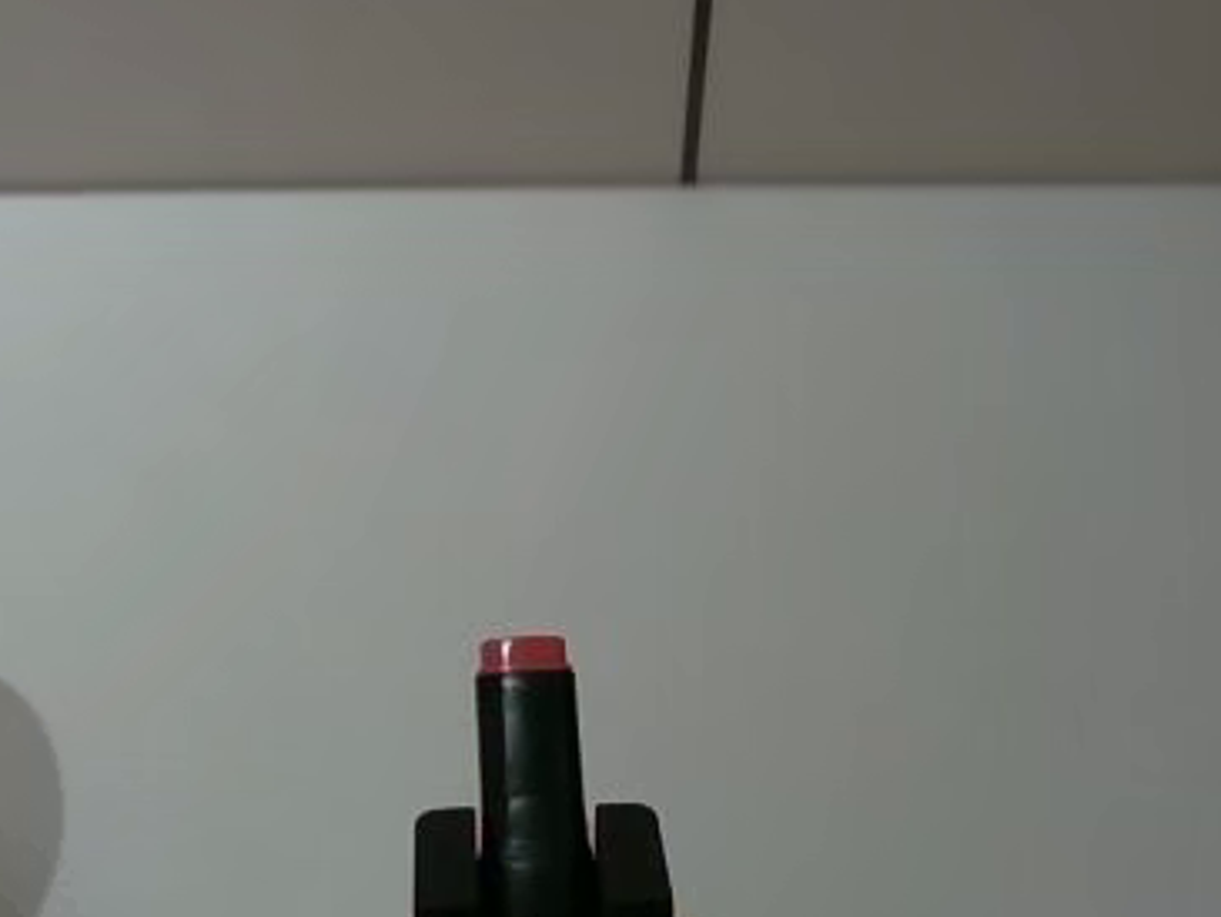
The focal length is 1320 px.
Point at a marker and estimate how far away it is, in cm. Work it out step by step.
Position in the image: (536, 858)
Edge pixels: (482, 879), (589, 873)
Size in the image = √((589 − 482)² + (879 − 873)²) = 107 px
Real size ≈ 1.2 cm
Depth = focal length × real size / size in the image = 1320 × 1.2 / 107 = 14.8 cm
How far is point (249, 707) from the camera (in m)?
0.29
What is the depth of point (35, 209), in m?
0.39
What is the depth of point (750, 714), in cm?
29.0
